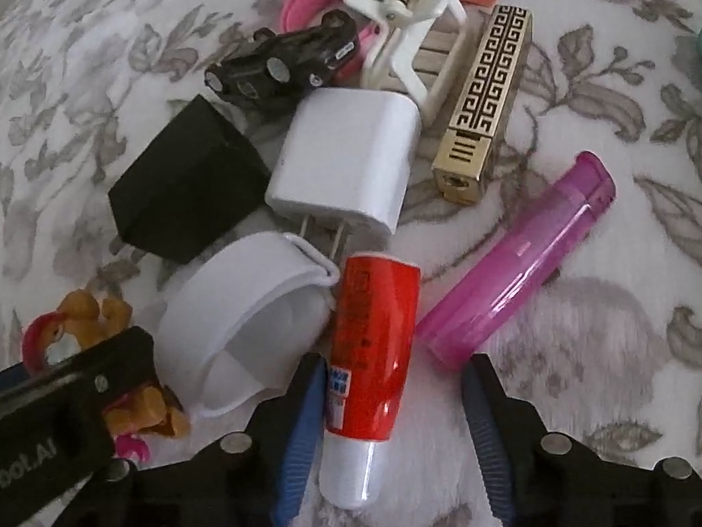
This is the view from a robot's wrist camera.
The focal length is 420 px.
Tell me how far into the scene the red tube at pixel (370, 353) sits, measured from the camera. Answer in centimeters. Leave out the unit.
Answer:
10.8
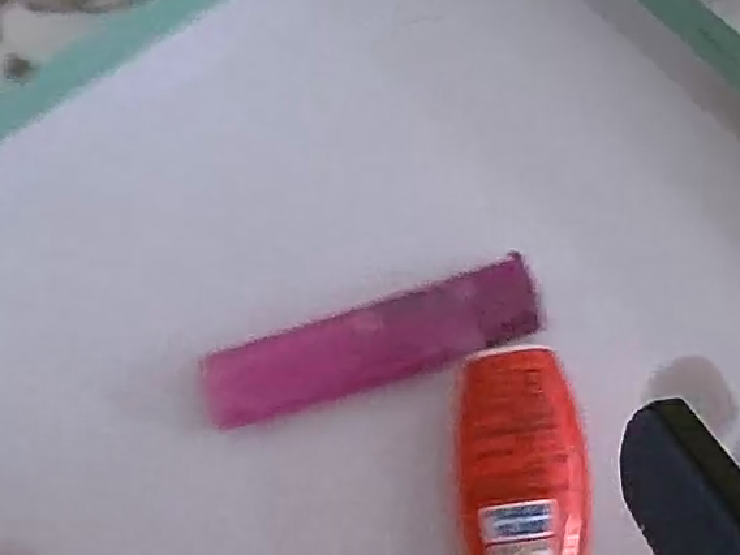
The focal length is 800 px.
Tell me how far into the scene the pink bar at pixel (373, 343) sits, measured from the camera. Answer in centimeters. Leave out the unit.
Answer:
17.8
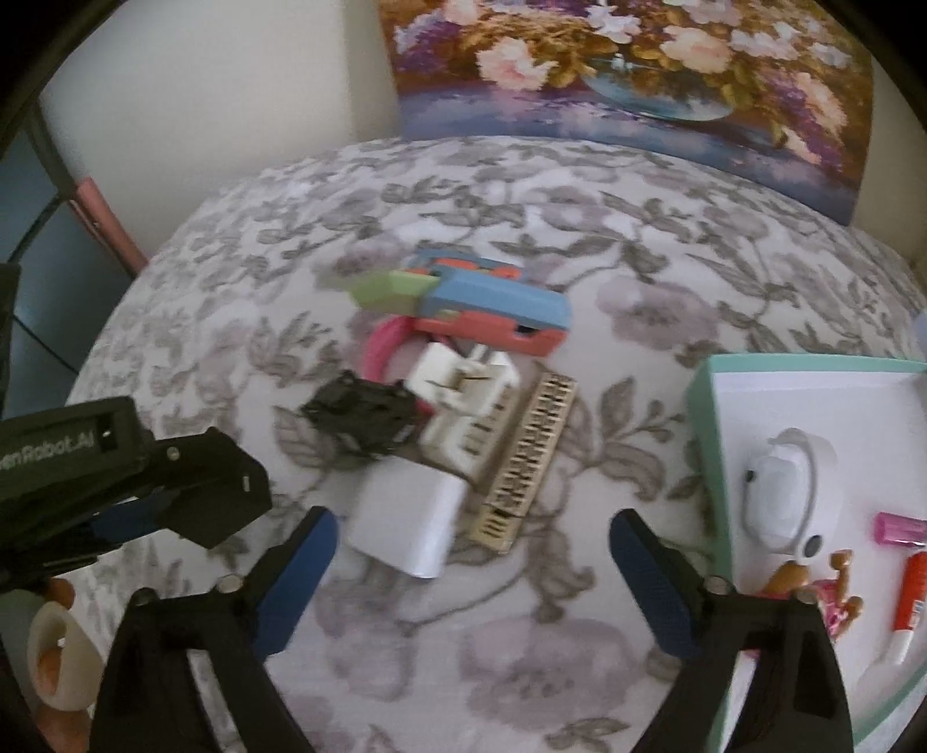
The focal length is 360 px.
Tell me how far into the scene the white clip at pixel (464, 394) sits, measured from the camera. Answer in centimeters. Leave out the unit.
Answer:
13.2
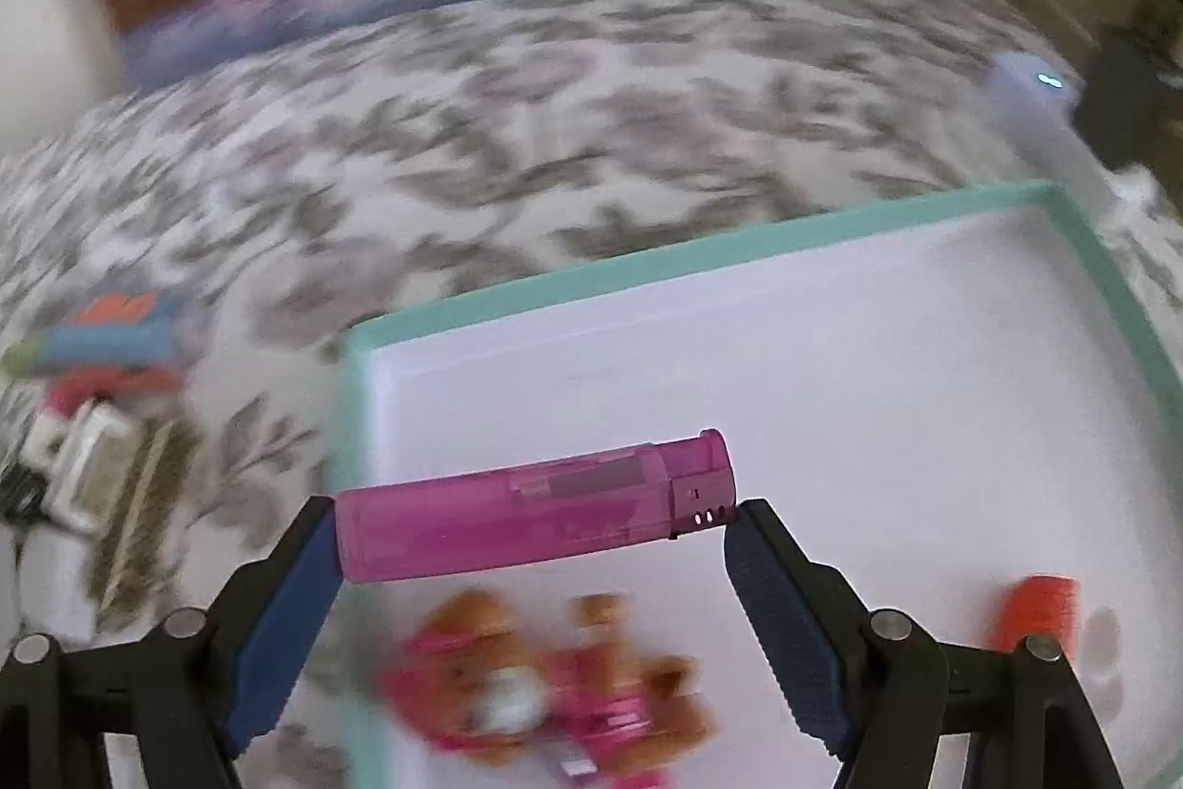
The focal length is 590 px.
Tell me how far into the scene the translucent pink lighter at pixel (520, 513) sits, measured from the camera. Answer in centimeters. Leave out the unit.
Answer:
10.6
